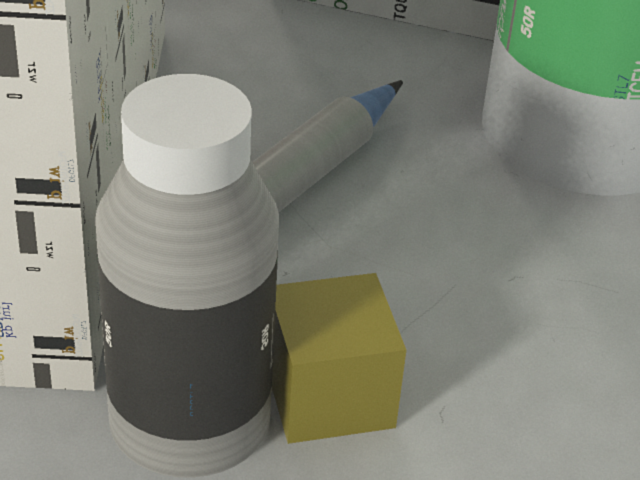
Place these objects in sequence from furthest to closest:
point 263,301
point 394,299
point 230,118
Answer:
point 394,299
point 263,301
point 230,118

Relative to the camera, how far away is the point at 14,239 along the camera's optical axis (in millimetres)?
354

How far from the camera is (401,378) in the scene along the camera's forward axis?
373mm

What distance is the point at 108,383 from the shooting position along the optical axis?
1.198 feet

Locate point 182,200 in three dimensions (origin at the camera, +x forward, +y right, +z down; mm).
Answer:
(317, -32, -9)

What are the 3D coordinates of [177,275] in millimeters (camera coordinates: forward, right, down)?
(322, -33, 8)

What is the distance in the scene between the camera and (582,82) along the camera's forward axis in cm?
44.5

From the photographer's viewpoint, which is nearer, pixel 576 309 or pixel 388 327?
pixel 388 327

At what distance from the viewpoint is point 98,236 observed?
1.092ft

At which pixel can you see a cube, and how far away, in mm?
[336, 358], 362 mm

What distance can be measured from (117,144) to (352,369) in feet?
0.34

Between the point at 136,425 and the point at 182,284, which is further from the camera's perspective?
the point at 136,425

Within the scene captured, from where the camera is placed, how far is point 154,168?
31.2 centimetres

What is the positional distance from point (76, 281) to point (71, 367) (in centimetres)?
3.3

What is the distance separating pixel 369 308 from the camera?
0.38 meters

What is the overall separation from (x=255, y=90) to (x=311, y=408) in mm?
171

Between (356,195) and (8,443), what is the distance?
150 mm

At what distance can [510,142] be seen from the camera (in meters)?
0.48
